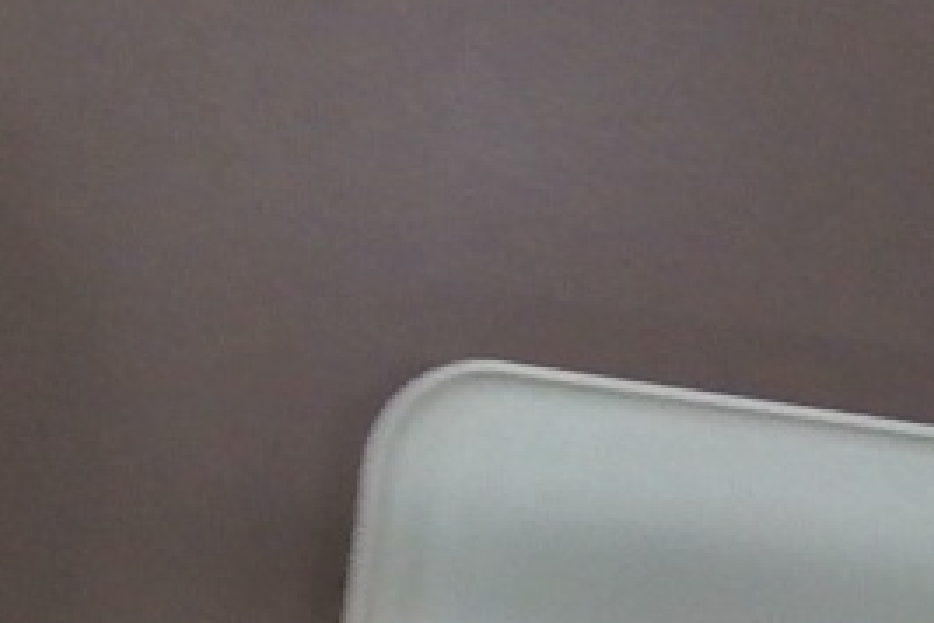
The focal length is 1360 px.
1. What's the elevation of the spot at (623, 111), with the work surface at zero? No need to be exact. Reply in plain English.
It's 0cm up.
